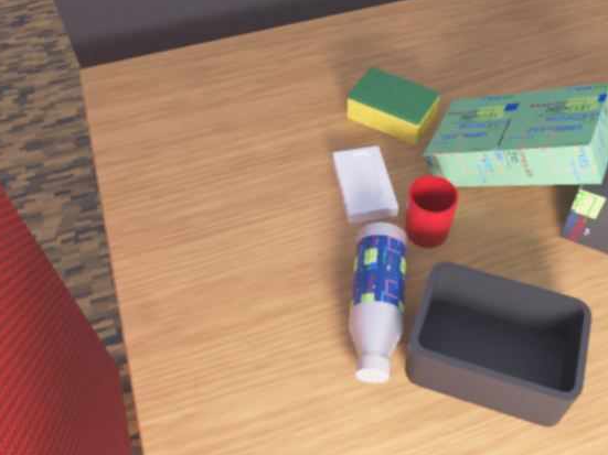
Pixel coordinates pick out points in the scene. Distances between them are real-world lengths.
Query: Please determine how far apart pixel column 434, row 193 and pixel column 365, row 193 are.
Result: ~79 millimeters
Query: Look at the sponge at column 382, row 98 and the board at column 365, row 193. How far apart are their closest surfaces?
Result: ~37 millimeters
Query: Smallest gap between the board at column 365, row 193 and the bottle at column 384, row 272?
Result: ~36 millimeters
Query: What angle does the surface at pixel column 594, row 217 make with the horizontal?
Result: ~90°
